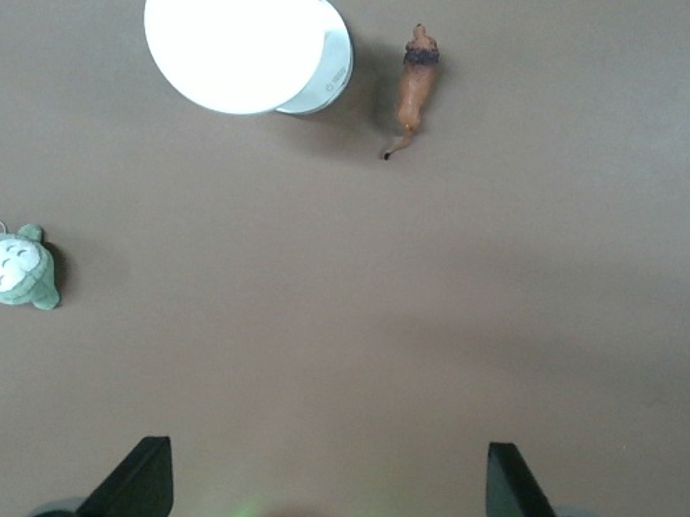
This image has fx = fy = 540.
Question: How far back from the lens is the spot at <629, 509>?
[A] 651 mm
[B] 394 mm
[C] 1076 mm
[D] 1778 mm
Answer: A

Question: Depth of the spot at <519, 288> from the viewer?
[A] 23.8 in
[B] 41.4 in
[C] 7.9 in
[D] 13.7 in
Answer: A

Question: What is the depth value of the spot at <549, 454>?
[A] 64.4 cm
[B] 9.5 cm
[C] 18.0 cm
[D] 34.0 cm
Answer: A

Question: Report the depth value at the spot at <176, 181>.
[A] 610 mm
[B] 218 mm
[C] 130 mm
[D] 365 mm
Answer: A

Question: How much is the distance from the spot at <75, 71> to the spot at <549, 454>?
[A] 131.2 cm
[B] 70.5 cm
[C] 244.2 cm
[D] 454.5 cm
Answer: B

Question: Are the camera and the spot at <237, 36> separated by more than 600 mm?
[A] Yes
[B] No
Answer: B

